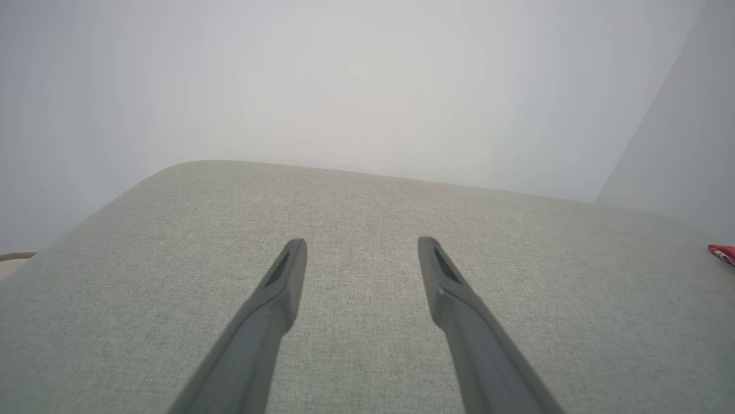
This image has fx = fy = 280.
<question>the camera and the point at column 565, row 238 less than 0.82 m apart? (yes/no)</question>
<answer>yes</answer>
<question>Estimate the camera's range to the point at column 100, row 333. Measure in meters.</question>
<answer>0.199 m</answer>
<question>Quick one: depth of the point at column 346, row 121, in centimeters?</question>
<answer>64.2 cm</answer>
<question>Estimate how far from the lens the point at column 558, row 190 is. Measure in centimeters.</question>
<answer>74.1 cm</answer>
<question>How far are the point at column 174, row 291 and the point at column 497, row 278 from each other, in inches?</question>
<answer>12.1 in</answer>
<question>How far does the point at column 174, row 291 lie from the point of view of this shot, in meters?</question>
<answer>0.238 m</answer>
